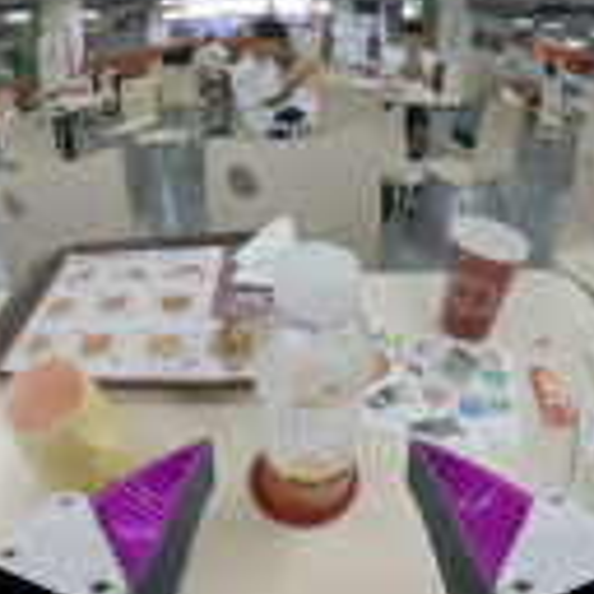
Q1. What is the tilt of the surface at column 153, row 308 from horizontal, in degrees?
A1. 0

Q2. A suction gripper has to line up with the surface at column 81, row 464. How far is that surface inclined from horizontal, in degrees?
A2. 85

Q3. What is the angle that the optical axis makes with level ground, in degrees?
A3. 37

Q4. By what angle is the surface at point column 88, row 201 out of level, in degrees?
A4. 77

